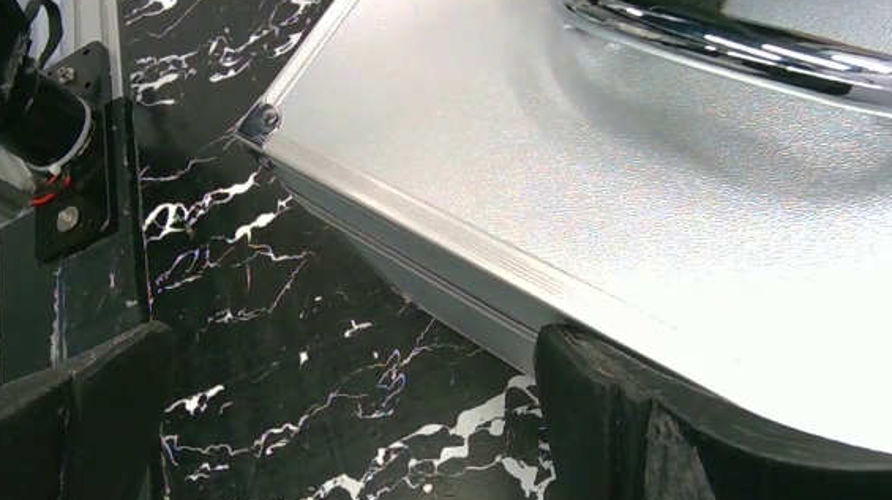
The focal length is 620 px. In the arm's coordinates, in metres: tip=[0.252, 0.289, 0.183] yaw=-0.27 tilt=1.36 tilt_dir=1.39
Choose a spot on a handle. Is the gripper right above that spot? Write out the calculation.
Handle: at (809, 67)
Spot straight below the gripper: (492, 447)
Offset right in the picture ≈ 0.106 m
Offset up in the picture ≈ 0.041 m
Picture right, in the arm's axes = (cos(yaw), sin(yaw)) = (cos(-0.27), sin(-0.27)) = (0.964, -0.267)
Picture up, in the arm's axes = (-sin(yaw), cos(yaw)) = (0.267, 0.964)
Move = offset right × picture right + offset up × picture up = 0.106 × (0.964, -0.267) + 0.041 × (0.267, 0.964) = (0.113, 0.011) m
Goal = tip + move = (0.252, 0.289) + (0.113, 0.011) = (0.365, 0.300) m
Length of the move = √(0.113² + 0.011²) = 0.114 m
Lined up (within 0.02 m)? 0.114 ≥ 0.02, so no
